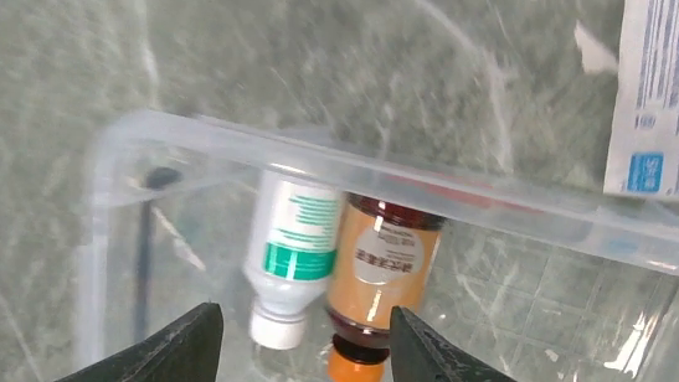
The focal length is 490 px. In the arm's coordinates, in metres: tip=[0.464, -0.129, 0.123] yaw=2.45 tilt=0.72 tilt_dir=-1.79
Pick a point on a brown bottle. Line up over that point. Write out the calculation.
Brown bottle: pixel (377, 283)
Where the gripper would land: (384, 269)
Gap right in the image ≈ -0.003 m
Gap up in the image ≈ -0.006 m
Image right, in the arm's axes = (cos(yaw), sin(yaw)) = (cos(2.45), sin(2.45)) = (-0.770, 0.638)
Image up, in the arm's axes = (-sin(yaw), cos(yaw)) = (-0.638, -0.770)
Move = gap right × image right + gap up × image up = -0.003 × (-0.770, 0.638) + (-0.006) × (-0.638, -0.770) = (0.006, 0.003) m
Target = tip + move = (0.464, -0.129) + (0.006, 0.003) = (0.470, -0.126) m
Length of the move = √(0.006² + 0.003²) = 0.007 m
Lined up to begin with (within 0.02 m)? 0.007 < 0.02, so yes
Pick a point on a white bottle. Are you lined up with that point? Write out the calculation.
White bottle: pixel (292, 256)
Where the gripper would land: (384, 269)
Gap right in the image ≈ -0.042 m
Gap up in the image ≈ 0.003 m
Image right, in the arm's axes = (cos(yaw), sin(yaw)) = (cos(2.45), sin(2.45)) = (-0.770, 0.638)
Image up, in the arm's axes = (-sin(yaw), cos(yaw)) = (-0.638, -0.770)
Move = gap right × image right + gap up × image up = -0.042 × (-0.770, 0.638) + 0.003 × (-0.638, -0.770) = (0.030, -0.029) m
Target = tip + move = (0.464, -0.129) + (0.030, -0.029) = (0.494, -0.158) m
Length of the move = √(0.030² + (-0.029)²) = 0.042 m
Lined up (within 0.02 m)? 0.042 ≥ 0.02, so no
